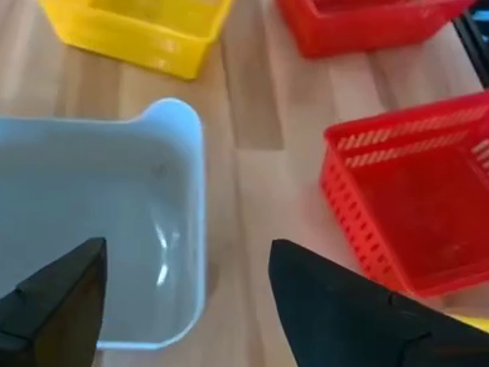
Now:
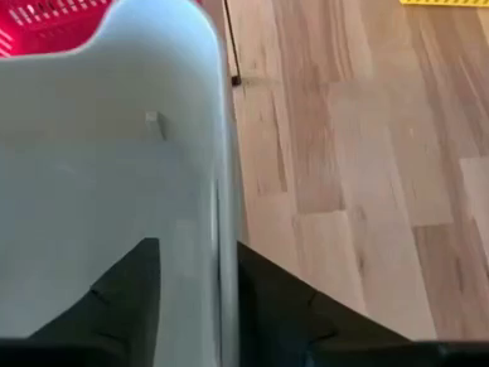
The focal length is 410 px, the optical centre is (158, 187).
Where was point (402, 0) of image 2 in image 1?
[63, 39]
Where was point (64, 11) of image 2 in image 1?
out of view
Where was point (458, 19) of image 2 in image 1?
[103, 68]
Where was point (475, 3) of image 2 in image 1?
[116, 55]
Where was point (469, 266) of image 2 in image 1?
hidden
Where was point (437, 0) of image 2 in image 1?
[86, 45]
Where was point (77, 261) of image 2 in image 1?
out of view
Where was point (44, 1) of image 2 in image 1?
out of view
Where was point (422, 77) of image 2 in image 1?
[54, 111]
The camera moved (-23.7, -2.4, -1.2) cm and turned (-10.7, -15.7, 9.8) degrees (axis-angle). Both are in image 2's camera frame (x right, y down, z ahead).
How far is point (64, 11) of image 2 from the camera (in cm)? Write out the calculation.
Match in image 1: out of view, so can't triangulate
Estimated depth ≈ 27.9 cm
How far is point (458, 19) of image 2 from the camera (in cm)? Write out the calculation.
Match in image 1: (103, 68)
Lens distortion: small
Corrected for the turn = (103, 68) rotated by (10.7, 15.7, -9.8) degrees = (188, -18)
Disparity in x = 188 - 458 = -270 px
Pixels from centre = 188 - 158 = 30 px
Depth = (focal length × move right - pixels from centre × move ahead) / disparity = (410 × (-23.7) - 30 × (-1.2)) / (-270) = (-9717 - (-36)) / (-270) = -9681 / (-270) = 35.9 cm
